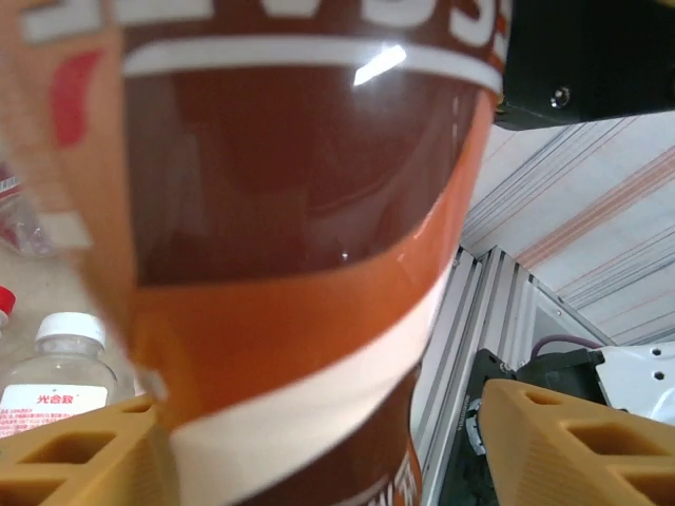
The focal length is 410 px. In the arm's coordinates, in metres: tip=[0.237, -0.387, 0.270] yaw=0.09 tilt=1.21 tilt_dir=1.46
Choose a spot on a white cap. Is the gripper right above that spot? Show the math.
White cap: at (59, 324)
Going straight down, the gripper lands: below the image
Offset right in the image ~ -0.095 m
Offset up in the image ~ 0.098 m
Image right, in the arm's axes = (cos(yaw), sin(yaw)) = (cos(0.09), sin(0.09)) = (0.996, 0.090)
Image up, in the arm's axes = (-sin(yaw), cos(yaw)) = (-0.090, 0.996)
Move = offset right * image right + offset up * image up = -0.095 * (0.996, 0.090) + 0.098 * (-0.090, 0.996) = (-0.103, 0.089) m
Target = tip + move = (0.237, -0.387) + (-0.103, 0.089) = (0.134, -0.298) m
Distance to move = sqrt((-0.103)**2 + 0.089**2) = 0.136 m
Lined up (within 0.02 m)? 0.136 >= 0.02, so no
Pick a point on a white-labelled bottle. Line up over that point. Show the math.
White-labelled bottle: at (61, 384)
Going straight down, the gripper lands: below the image
Offset right in the image ~ -0.079 m
Offset up in the image ~ 0.061 m
Image right, in the arm's axes = (cos(yaw), sin(yaw)) = (cos(0.09), sin(0.09)) = (0.996, 0.090)
Image up, in the arm's axes = (-sin(yaw), cos(yaw)) = (-0.090, 0.996)
Move = offset right * image right + offset up * image up = -0.079 * (0.996, 0.090) + 0.061 * (-0.090, 0.996) = (-0.084, 0.054) m
Target = tip + move = (0.237, -0.387) + (-0.084, 0.054) = (0.153, -0.333) m
Distance to move = sqrt((-0.084)**2 + 0.054**2) = 0.100 m
Already lined up (within 0.02 m)? 0.100 >= 0.02, so no
